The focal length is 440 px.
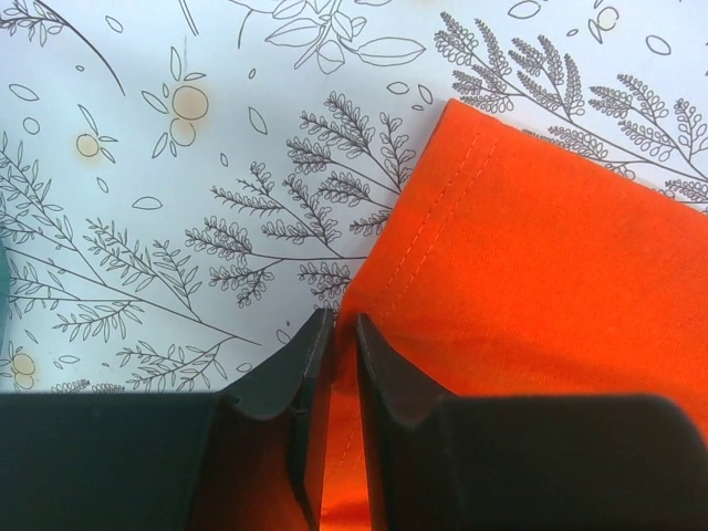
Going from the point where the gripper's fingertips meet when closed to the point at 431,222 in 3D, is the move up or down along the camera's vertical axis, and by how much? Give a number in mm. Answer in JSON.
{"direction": "up", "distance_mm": 33}

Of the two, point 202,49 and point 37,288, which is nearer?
point 202,49

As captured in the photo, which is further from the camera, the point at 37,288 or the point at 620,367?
the point at 37,288

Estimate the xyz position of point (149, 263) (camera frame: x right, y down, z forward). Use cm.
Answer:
(-7.3, -0.2, 16.1)

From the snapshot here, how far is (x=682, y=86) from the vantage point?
125 mm

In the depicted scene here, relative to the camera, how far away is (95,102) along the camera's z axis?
149 mm

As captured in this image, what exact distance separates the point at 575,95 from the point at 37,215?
19.2 centimetres

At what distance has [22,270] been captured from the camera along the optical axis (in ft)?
0.55

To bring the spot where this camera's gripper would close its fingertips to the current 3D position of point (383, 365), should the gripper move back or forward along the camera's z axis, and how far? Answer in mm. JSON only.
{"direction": "back", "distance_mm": 55}

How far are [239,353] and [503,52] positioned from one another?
13.5 cm

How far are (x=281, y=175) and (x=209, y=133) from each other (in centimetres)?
2.8

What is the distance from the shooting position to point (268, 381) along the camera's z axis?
86 millimetres

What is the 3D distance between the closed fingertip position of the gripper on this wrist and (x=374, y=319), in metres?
0.01

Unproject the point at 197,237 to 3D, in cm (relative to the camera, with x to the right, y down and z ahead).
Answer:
(-5.3, -1.2, 15.6)

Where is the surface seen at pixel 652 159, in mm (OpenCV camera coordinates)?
(93, -33, 130)

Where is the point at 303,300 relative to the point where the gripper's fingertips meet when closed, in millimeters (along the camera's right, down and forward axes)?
(-14, -7, 7)

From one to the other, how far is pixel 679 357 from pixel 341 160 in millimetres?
129

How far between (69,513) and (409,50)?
0.455 feet

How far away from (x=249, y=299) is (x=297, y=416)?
93 millimetres

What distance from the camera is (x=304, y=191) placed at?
0.482 ft

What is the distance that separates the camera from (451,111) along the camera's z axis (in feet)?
0.43

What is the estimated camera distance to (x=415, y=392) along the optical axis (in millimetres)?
80

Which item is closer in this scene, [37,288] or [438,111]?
[438,111]

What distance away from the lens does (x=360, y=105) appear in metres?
0.14

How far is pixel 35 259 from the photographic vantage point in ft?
0.55
